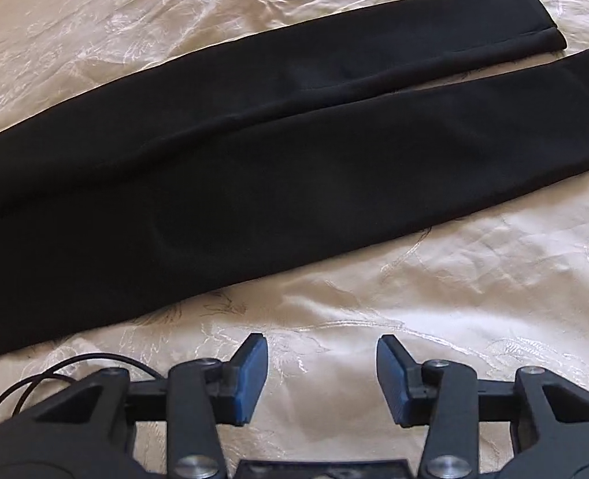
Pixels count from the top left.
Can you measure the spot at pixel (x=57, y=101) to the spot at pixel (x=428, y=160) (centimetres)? 38.2
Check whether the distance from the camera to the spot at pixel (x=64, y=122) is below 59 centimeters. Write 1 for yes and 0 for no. 1
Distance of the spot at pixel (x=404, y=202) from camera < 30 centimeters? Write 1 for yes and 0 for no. 1
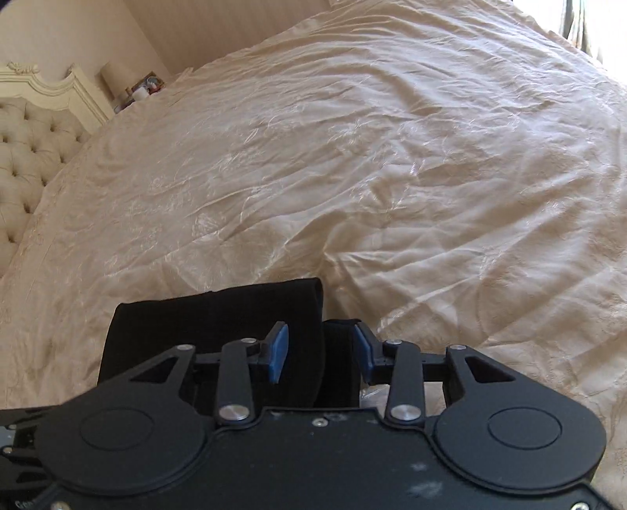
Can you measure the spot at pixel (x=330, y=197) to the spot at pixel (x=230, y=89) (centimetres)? 59.6
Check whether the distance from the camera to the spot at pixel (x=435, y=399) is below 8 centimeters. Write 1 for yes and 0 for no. 0
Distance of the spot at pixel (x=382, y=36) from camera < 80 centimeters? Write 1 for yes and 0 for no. 1
